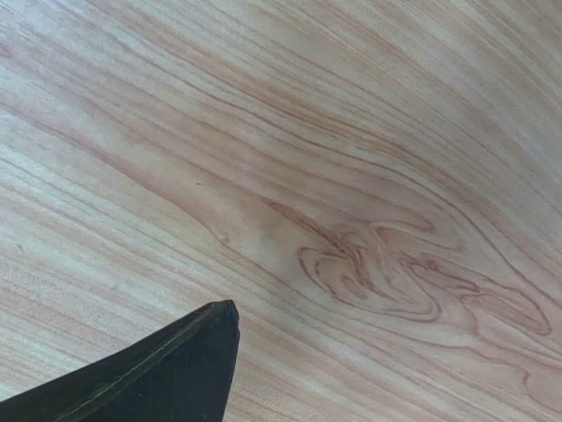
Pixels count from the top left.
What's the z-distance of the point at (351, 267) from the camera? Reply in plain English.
Somewhere near 169 millimeters.
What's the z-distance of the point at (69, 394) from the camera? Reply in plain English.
Somewhere near 96 millimeters.
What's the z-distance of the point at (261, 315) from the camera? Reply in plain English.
Somewhere near 176 millimeters.
